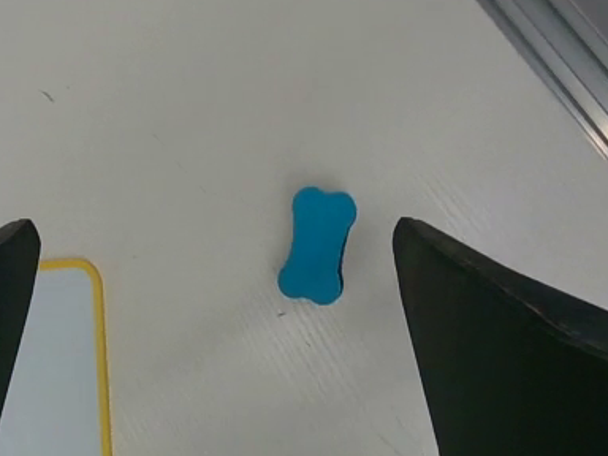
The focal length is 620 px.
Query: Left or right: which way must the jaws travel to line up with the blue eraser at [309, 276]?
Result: right
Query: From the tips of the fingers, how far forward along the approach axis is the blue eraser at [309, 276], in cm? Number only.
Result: 11.1
